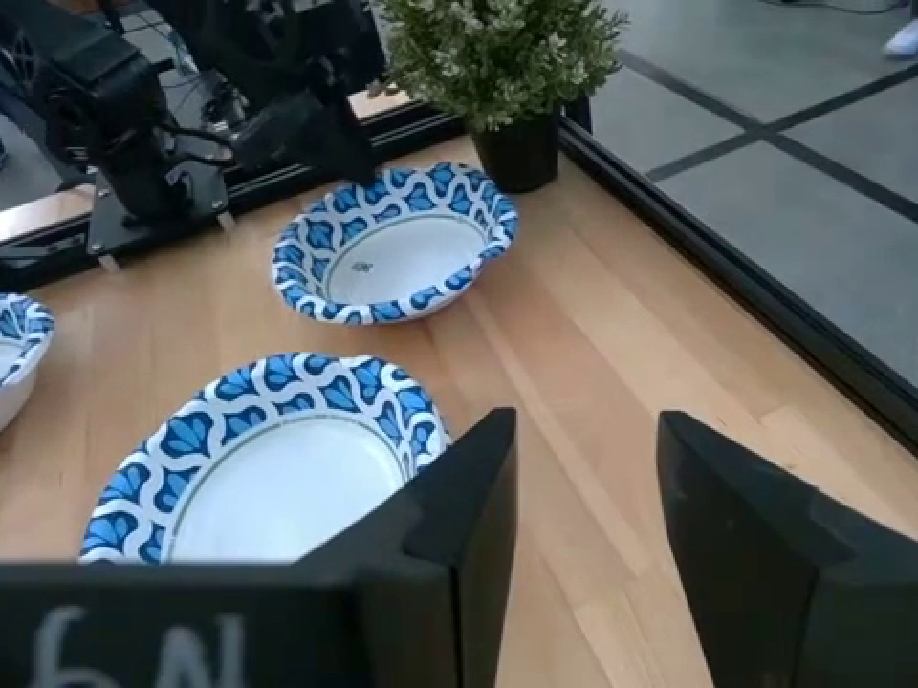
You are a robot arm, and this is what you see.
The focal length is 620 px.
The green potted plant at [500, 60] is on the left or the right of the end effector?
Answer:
Pretty sure it's left.
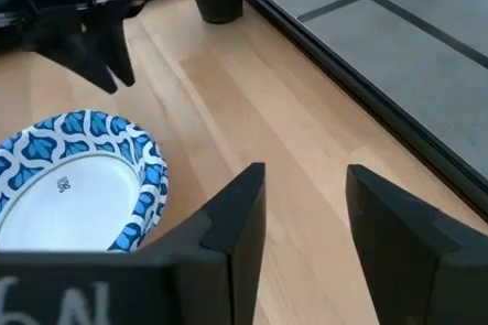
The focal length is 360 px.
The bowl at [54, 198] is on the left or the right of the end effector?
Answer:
Pretty sure it's left.
